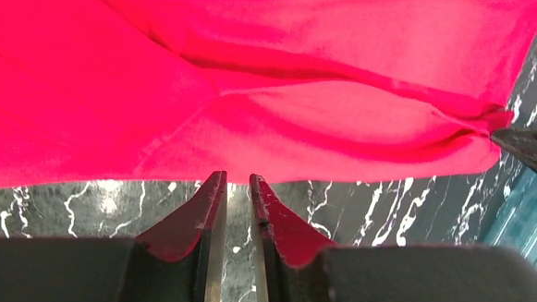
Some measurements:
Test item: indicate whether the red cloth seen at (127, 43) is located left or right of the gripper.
left
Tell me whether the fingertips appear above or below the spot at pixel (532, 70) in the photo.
below
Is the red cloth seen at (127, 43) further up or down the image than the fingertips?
up
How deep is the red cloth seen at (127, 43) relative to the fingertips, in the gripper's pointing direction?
77 millimetres
